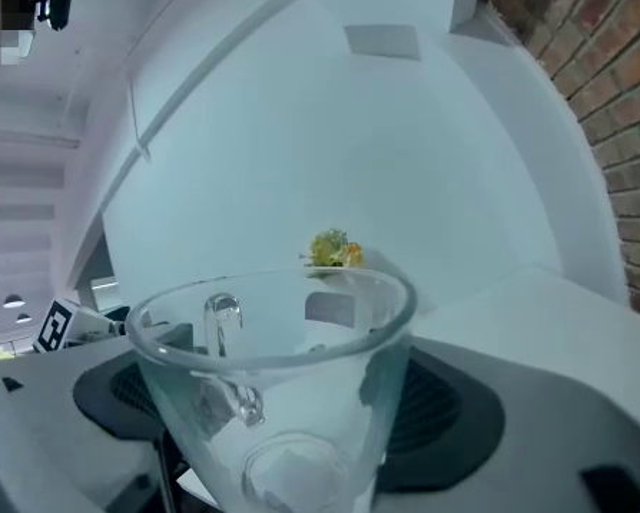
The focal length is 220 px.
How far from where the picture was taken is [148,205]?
103.5 centimetres

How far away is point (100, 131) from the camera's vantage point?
3.725 feet

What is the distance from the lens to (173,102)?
32.41 inches

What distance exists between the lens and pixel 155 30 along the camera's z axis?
744 mm

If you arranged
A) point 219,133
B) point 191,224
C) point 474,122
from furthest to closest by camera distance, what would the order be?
point 191,224
point 219,133
point 474,122

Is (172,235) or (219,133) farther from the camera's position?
(172,235)

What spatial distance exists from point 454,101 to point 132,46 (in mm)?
2280

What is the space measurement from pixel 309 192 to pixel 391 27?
566 millimetres

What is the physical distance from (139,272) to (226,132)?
113.6 cm

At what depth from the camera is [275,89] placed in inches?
26.41

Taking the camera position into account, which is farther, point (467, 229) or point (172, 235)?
point (172, 235)

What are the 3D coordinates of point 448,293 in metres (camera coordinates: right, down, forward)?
(0.384, 0.116, 0.625)

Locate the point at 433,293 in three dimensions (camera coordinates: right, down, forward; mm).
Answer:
(340, 115, 641)

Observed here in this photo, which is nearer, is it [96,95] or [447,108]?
[447,108]

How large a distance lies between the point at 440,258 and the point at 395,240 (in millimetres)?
141

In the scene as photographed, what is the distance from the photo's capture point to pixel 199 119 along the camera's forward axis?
2.658ft

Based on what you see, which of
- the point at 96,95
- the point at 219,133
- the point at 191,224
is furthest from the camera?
the point at 96,95

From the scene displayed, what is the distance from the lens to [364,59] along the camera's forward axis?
1.821ft

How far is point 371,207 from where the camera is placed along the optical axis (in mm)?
655

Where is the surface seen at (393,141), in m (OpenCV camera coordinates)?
(0.233, -0.339, 0.594)

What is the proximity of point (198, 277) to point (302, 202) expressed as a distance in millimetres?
647

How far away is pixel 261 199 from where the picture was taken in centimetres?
77.1

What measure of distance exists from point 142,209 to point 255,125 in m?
0.969
